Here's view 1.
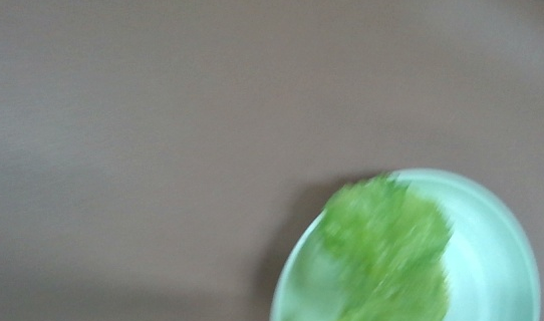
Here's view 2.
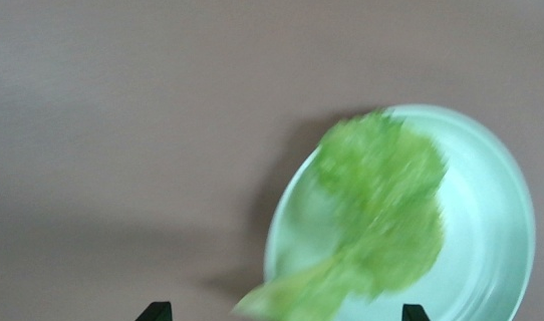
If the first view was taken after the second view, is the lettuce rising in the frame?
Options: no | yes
no
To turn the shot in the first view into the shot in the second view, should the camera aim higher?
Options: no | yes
no
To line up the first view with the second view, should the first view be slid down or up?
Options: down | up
up
